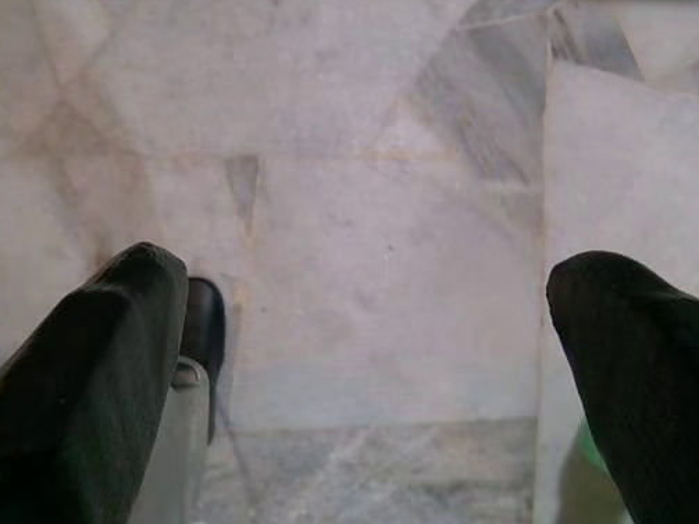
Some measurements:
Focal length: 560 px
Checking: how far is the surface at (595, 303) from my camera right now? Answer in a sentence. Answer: The surface at (595, 303) appears at a camera distance of 3.5 inches.
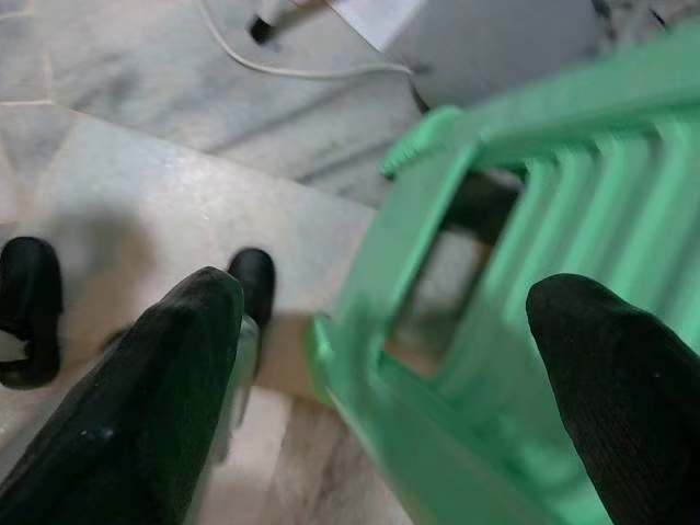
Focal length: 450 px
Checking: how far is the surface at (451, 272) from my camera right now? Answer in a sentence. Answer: The surface at (451, 272) appears at a camera distance of 27.1 inches.
